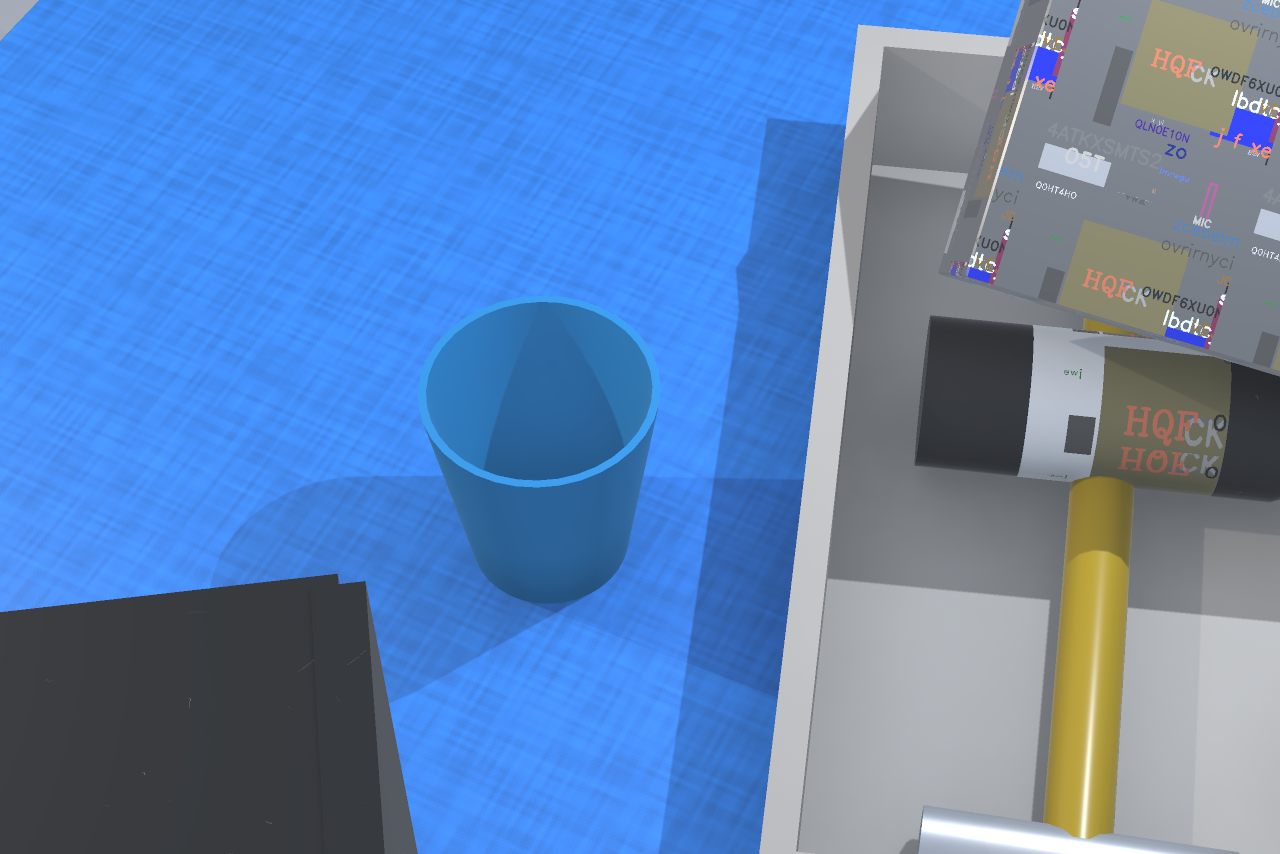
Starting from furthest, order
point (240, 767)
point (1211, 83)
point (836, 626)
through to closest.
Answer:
1. point (836, 626)
2. point (1211, 83)
3. point (240, 767)

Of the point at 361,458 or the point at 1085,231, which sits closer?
the point at 1085,231

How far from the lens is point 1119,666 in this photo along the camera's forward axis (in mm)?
866

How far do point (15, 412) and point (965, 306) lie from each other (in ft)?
1.310

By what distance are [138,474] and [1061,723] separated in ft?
1.247

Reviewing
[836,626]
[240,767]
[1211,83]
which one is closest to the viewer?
[240,767]

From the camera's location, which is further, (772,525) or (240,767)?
(772,525)

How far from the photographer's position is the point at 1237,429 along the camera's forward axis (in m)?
0.892

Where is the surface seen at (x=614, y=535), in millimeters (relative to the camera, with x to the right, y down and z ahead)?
(-10, 41, 887)

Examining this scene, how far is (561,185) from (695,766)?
29.7 cm

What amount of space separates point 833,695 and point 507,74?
0.360 m

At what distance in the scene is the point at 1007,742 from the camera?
0.871m

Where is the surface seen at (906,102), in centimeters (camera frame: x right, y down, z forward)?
(11.5, -14.0, 101.4)

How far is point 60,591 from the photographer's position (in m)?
0.920

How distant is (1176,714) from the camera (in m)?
0.877

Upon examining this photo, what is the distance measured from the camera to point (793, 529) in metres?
0.933

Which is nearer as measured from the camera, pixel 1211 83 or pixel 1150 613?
pixel 1211 83

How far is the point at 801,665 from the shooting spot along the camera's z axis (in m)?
0.808

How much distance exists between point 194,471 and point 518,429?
137 millimetres

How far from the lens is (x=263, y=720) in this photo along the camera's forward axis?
1.852ft

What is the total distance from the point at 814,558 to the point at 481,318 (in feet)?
0.508

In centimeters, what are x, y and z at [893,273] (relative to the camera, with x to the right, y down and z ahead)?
(10.9, -6.6, 100.9)

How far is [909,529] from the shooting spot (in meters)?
0.929
